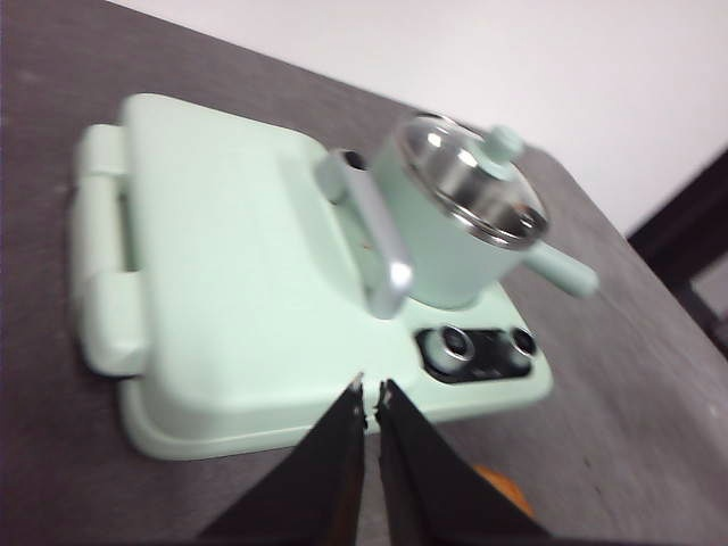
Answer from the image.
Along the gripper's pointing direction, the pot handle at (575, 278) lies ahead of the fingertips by 34 centimetres.
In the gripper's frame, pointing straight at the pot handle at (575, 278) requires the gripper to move down.
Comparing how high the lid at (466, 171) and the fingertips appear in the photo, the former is higher.
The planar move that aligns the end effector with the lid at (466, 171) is 7 centimetres to the right and 0 centimetres up.
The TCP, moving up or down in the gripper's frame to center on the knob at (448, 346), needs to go 11 centimetres down.
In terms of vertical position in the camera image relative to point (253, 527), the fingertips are further up.
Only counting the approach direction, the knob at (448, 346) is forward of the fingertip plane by 23 centimetres.
